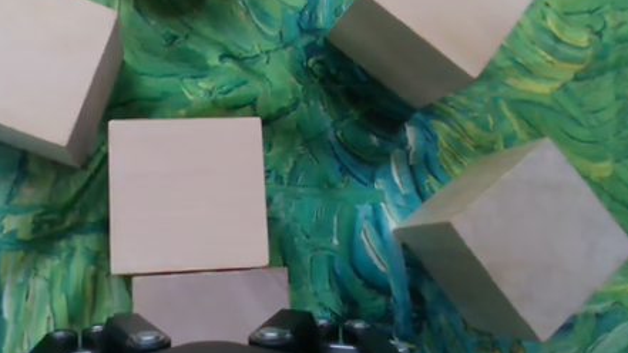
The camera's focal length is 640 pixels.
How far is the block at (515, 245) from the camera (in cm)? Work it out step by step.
Actual size ≈ 7.8 cm
Opposite edges: (450, 299), (589, 187)
Size in pixels = sqrt((589 - 450)^2 + (299 - 187)^2) = 179 px
Depth = focal length * actual size / size in pixels = 640 * 7.8 / 179 = 27.9 cm
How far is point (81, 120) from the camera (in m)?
0.256
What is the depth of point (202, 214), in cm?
24.5
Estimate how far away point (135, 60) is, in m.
0.308
